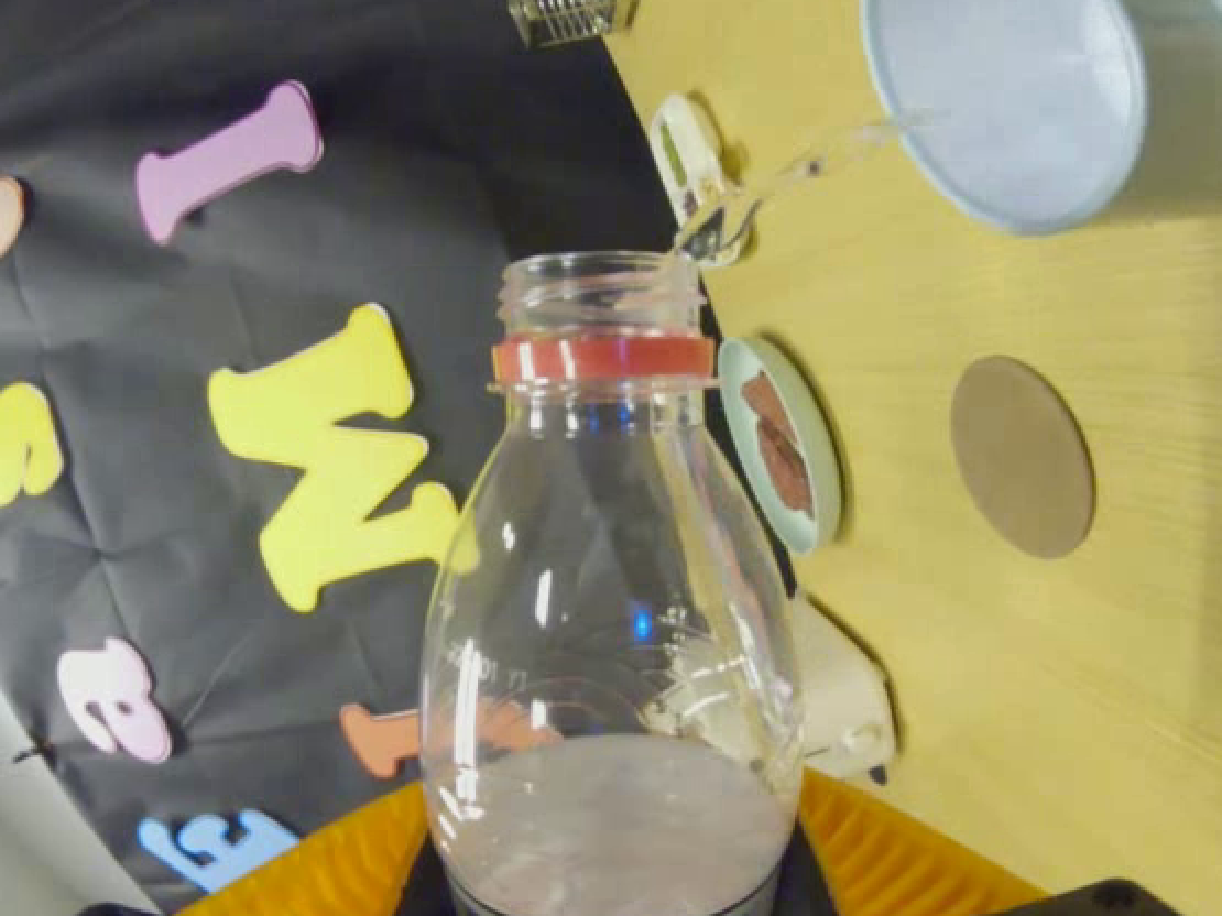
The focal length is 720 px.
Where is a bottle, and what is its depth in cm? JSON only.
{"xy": [606, 727], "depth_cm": 8.8}
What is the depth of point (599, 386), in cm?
9.3
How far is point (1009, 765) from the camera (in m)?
0.320
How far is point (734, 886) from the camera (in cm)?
9.0
